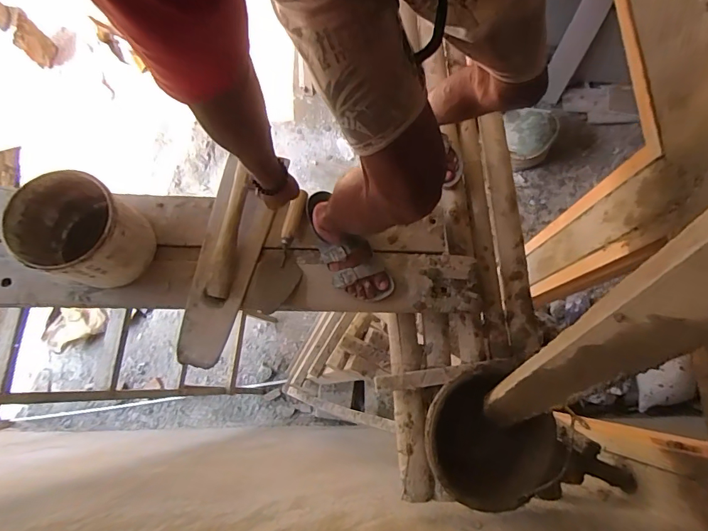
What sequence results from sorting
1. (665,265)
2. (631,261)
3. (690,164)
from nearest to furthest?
(665,265) < (690,164) < (631,261)

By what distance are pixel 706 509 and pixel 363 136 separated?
0.884 m

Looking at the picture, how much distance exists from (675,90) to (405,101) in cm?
68.8

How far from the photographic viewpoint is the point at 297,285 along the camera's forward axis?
93.7cm

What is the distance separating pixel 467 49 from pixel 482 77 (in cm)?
8.5

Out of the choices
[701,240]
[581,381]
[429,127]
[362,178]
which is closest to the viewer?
[701,240]

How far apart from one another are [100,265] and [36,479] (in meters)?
1.192

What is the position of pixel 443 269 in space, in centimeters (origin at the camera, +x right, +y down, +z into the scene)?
(20.4, 0.8, 96.8)

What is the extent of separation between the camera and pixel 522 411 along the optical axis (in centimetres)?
65.9

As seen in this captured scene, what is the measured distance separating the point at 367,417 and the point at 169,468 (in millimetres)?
756

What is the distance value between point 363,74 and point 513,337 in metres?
0.765

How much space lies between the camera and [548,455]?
0.824 metres

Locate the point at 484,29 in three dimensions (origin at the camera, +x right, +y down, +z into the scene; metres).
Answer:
(0.179, -0.322, 0.574)

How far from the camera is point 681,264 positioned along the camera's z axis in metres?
0.251

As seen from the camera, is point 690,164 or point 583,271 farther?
point 583,271

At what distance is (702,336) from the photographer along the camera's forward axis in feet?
0.943

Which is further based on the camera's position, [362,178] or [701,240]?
[362,178]

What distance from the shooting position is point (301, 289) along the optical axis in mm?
939

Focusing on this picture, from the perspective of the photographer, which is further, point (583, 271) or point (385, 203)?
point (583, 271)

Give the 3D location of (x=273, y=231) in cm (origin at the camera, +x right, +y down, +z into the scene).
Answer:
(-17.8, -7.8, 97.8)

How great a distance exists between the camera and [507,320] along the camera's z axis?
1.023m

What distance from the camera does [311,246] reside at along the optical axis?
964mm

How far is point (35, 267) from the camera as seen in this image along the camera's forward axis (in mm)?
771
